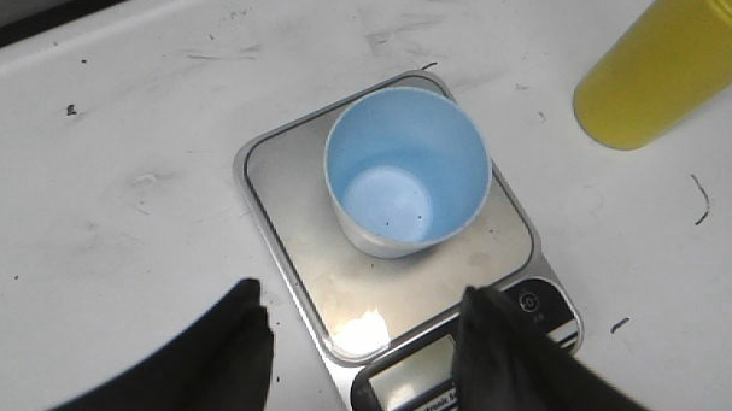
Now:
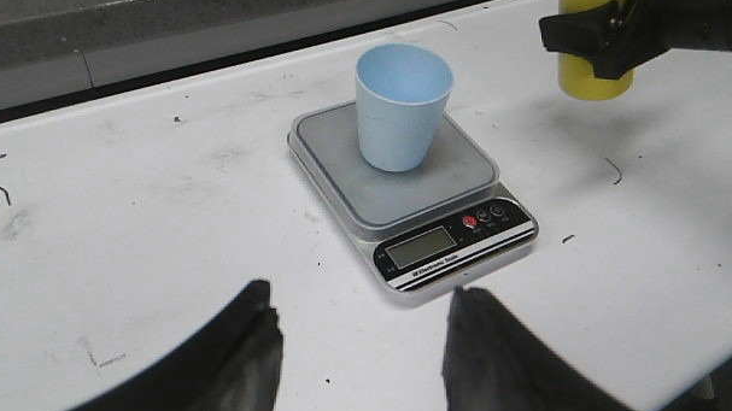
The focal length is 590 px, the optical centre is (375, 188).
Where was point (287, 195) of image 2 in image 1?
[235, 257]
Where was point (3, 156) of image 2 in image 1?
out of view
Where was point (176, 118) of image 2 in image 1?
[70, 108]
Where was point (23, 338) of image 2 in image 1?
out of view
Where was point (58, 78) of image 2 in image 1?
out of view
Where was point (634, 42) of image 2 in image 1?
out of view
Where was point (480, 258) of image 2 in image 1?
hidden
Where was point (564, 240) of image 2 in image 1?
[615, 328]
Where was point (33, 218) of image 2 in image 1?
out of view
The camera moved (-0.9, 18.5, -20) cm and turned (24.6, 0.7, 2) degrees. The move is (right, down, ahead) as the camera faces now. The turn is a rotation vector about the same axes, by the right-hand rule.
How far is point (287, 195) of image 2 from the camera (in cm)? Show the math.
Same point in image 1: (235, 257)
Lens distortion: small
With the camera's turn undone = (235, 257) rotated by (-24.6, -0.7, -2) degrees = (211, 553)
Disparity in y = 553 - 195 = 358 px
Pixels from centre = 553 - 188 = 365 px
Depth = (focal length × move down - pixels from centre × move ahead) / disparity = (590 × 18.5 - 365 × (-20)) / 358 = (10915 - (-7300)) / 358 = 18215 / 358 = 50.9 cm
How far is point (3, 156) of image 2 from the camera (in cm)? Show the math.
Same point in image 1: out of view, so can't triangulate
Depth by eye ≈ 51.2 cm
